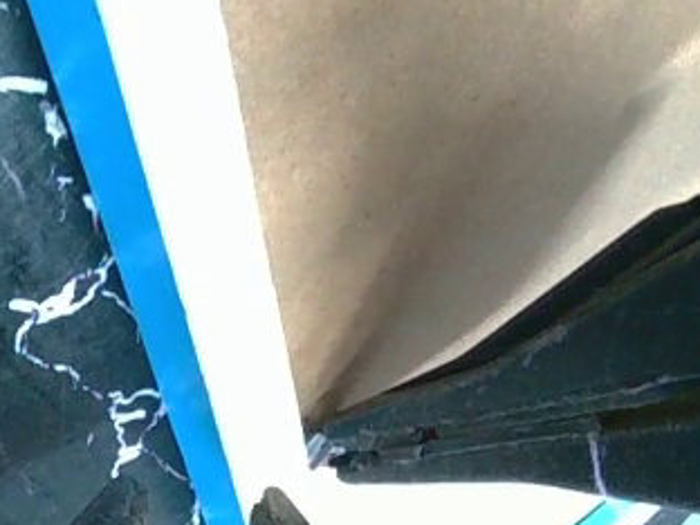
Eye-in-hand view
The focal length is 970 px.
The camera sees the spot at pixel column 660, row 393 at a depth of 137 mm.
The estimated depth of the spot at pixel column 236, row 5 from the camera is 125 mm.
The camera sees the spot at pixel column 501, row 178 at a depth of 183 mm.
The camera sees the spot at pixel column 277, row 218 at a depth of 148 mm.
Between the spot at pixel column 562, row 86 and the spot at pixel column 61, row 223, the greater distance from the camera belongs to the spot at pixel column 562, row 86.
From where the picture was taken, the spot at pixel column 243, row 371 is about 158 mm away.
